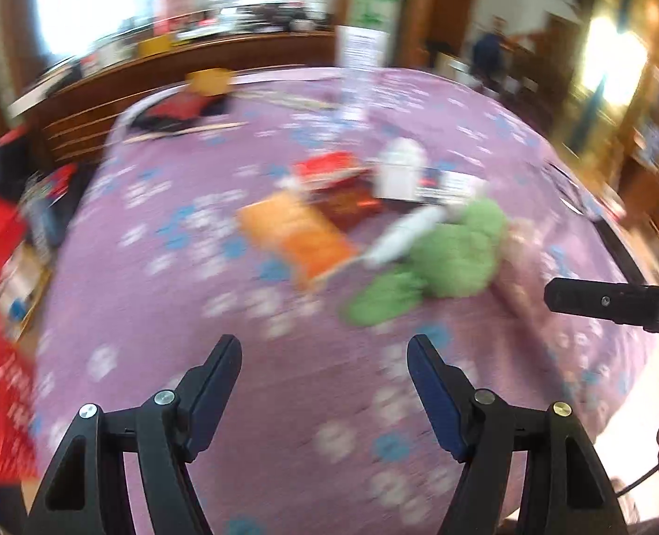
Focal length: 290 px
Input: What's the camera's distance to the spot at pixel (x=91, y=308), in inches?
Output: 7.7 inches
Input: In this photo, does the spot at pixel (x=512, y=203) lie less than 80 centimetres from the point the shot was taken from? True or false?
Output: true
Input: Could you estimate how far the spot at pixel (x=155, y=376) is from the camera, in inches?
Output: 6.9 inches
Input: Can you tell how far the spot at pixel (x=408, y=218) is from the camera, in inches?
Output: 10.0 inches
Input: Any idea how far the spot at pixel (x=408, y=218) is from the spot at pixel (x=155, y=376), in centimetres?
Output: 25.0 centimetres
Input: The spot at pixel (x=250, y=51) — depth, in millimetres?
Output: 640 millimetres
